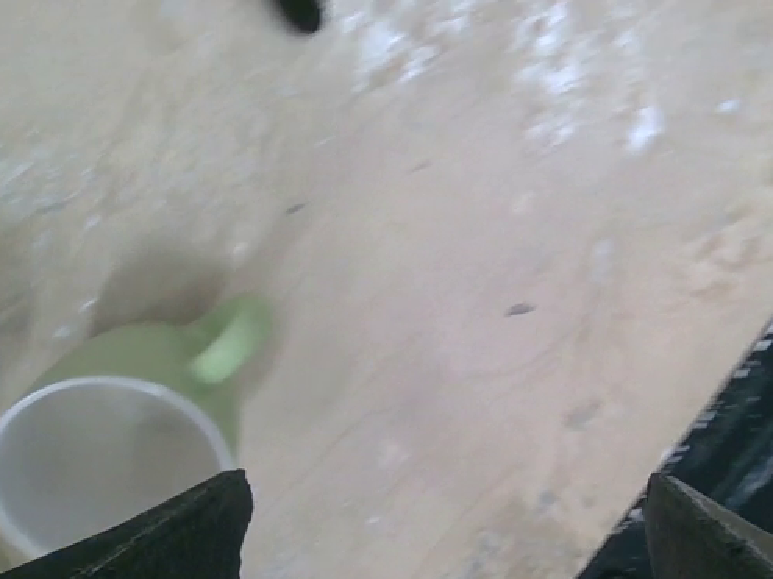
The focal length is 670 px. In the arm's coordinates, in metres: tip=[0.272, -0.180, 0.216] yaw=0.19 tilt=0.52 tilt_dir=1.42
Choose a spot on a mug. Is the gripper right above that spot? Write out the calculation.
Mug: pixel (116, 434)
Where the gripper would land: (384, 285)
Error right in the image ≈ -0.137 m
Error up in the image ≈ -0.070 m
Image right, in the arm's axes = (cos(yaw), sin(yaw)) = (cos(0.19), sin(0.19)) = (0.982, 0.189)
Image up, in the arm's axes = (-sin(yaw), cos(yaw)) = (-0.189, 0.982)
Move = error right × image right + error up × image up = -0.137 × (0.982, 0.189) + (-0.070) × (-0.189, 0.982) = (-0.121, -0.095) m
Goal = tip + move = (0.272, -0.180) + (-0.121, -0.095) = (0.151, -0.275) m
Length of the move = √((-0.121)² + (-0.095)²) = 0.154 m
Lined up (within 0.02 m)? 0.154 ≥ 0.02, so no
